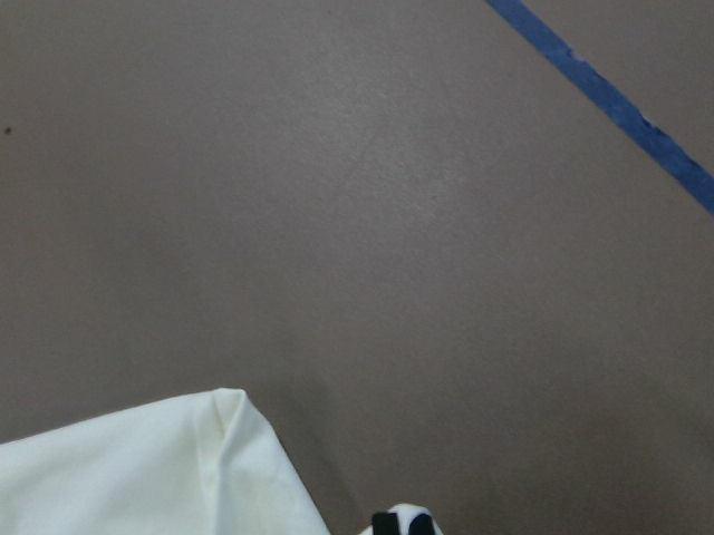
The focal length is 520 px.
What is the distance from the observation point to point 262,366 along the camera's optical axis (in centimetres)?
19.9

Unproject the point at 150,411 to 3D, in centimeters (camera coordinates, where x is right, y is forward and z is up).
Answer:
(-8.0, 19.7, -5.6)

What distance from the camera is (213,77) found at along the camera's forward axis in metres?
0.240

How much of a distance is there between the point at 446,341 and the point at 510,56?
121 mm

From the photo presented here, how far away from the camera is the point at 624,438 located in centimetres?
16.8

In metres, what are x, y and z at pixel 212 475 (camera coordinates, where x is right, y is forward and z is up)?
(-0.053, 0.187, -0.076)

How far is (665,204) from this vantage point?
185 millimetres

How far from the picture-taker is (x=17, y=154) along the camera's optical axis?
0.251m

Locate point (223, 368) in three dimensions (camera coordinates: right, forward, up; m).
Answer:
(-0.053, 0.202, -0.040)

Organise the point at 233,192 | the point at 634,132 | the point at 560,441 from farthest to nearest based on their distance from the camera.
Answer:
the point at 233,192
the point at 634,132
the point at 560,441

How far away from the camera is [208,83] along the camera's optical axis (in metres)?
0.240

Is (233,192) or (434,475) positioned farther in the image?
(233,192)

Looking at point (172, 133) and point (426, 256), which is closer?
point (426, 256)

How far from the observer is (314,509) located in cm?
17.9

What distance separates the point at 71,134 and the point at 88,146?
0.042 feet

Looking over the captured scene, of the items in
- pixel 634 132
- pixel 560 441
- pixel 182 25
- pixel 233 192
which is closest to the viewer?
pixel 560 441

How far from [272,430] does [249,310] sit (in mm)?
47

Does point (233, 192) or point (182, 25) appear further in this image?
point (182, 25)

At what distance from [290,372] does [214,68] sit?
14.7cm

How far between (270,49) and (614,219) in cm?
16.5

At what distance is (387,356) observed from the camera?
0.191 m

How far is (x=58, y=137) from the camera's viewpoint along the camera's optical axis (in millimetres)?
249

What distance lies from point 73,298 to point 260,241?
0.087 metres
